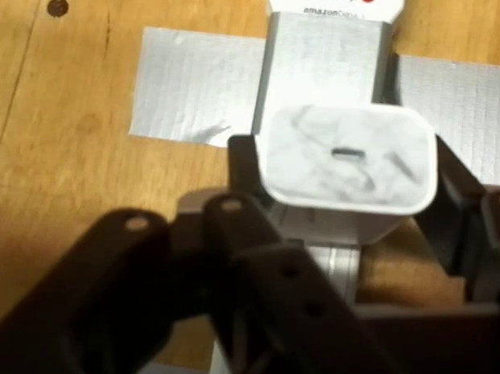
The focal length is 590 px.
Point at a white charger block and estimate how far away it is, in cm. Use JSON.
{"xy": [346, 154], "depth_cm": 14.0}
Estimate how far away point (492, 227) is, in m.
0.123
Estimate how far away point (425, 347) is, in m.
0.087
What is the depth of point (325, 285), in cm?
9.2
